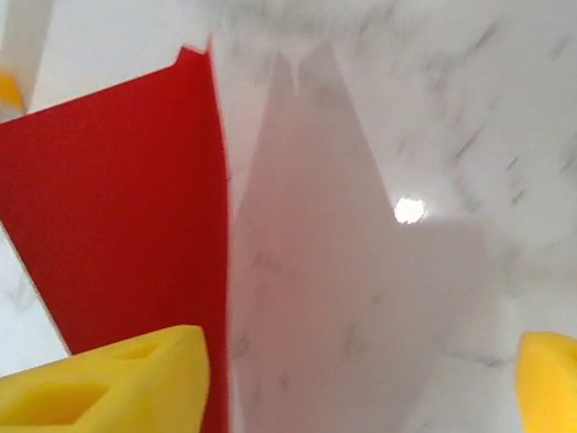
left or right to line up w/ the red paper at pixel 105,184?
Left, I think.
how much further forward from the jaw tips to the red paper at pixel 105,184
The red paper at pixel 105,184: 7.5 centimetres.
